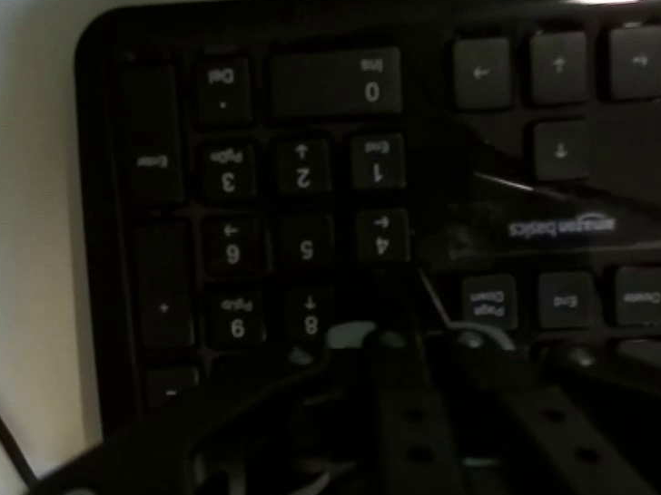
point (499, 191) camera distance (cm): 17
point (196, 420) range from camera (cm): 10
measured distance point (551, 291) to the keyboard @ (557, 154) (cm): 3
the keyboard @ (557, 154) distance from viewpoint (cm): 17
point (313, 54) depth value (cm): 17
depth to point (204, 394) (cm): 11
